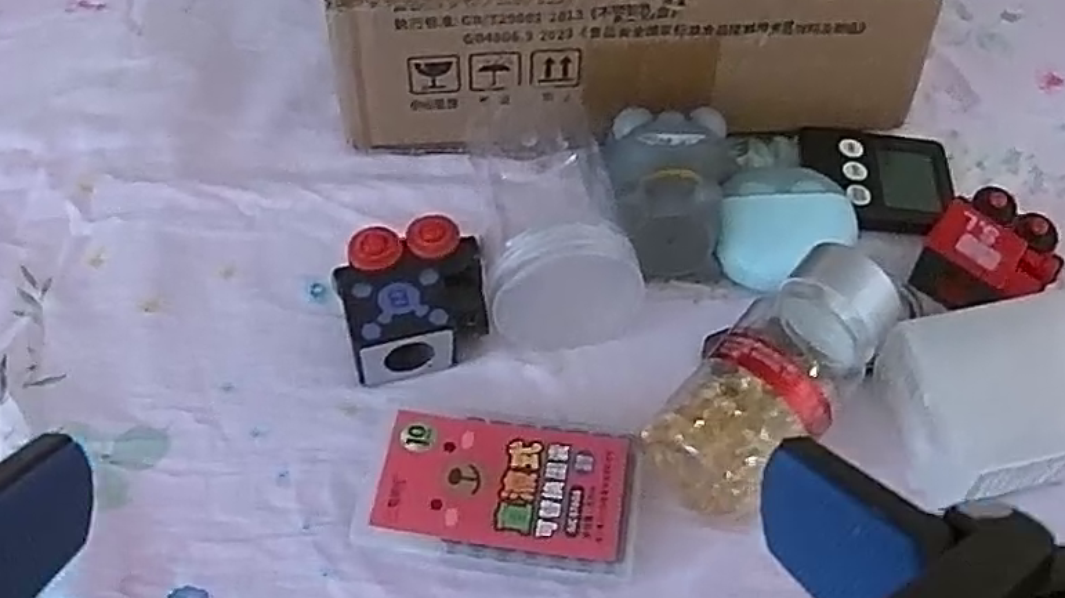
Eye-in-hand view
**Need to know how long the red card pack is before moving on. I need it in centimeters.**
Probably 8.0 centimetres.

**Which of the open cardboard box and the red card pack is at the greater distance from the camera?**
That's the open cardboard box.

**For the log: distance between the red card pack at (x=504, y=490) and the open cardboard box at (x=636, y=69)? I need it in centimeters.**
17.9 centimetres or so.

